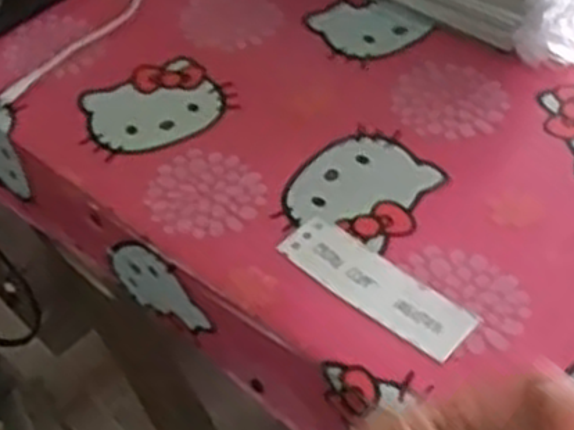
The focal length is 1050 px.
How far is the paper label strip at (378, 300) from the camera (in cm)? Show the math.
Endpoints: (291, 231), (463, 344)
Physical size ≈ 10.1 cm
Apparent size = √((463 − 291)² + (344 − 231)²) = 206 px
Depth = focal length × physical size / apparent size = 1050 × 10.1 / 206 = 51.5 cm
